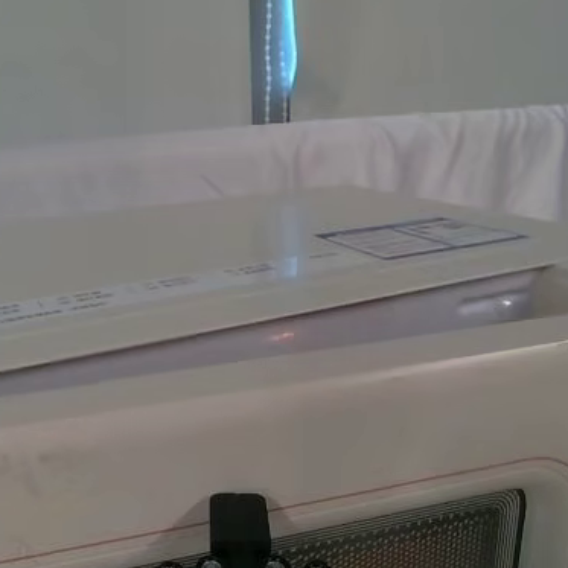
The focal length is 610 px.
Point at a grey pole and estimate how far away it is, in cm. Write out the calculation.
Pixel: (271, 22)
Edges: (250, 27), (296, 26)
Apparent span = sqrt((296 - 250)^2 + (27 - 26)^2) = 46 px
True span: about 6.2 cm
Distance = focal length * true span / apparent span = 610 * 6.2 / 46 = 82.2 cm
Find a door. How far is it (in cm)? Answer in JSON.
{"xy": [168, 433], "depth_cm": 16.9}
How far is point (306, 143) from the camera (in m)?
0.583
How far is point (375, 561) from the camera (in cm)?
18.9
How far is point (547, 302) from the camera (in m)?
0.260
